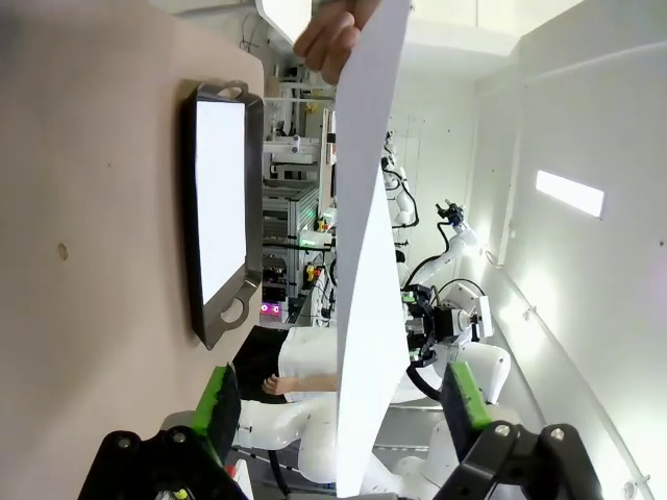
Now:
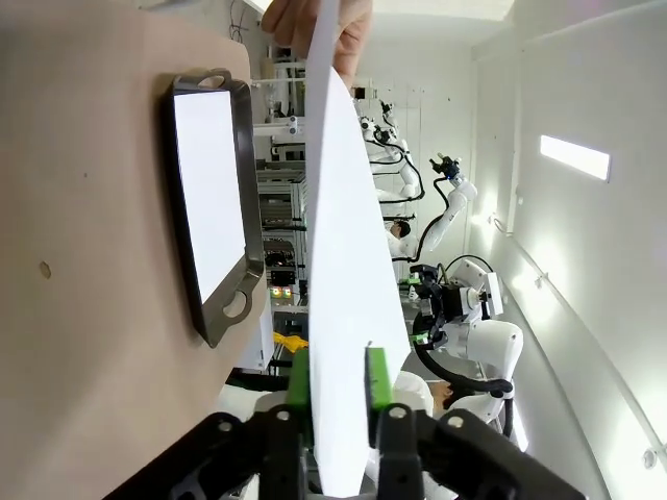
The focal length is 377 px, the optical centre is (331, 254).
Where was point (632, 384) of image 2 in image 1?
[614, 416]
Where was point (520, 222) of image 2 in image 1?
[511, 255]
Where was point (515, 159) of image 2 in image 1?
[510, 193]
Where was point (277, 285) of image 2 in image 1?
[267, 301]
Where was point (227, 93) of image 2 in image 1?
[242, 105]
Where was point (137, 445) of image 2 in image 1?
hidden
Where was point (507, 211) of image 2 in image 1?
[498, 244]
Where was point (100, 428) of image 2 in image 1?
[97, 415]
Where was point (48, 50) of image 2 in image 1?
[87, 42]
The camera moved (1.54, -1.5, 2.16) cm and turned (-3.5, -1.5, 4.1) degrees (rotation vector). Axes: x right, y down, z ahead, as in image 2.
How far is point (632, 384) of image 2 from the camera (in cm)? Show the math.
In image 1: (614, 416)
Lens distortion: too large to triangulate
Depth by eye ≈ 168.6 cm
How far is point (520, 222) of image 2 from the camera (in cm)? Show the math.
In image 1: (511, 255)
Lens distortion: too large to triangulate
Depth by eye ≈ 350.2 cm
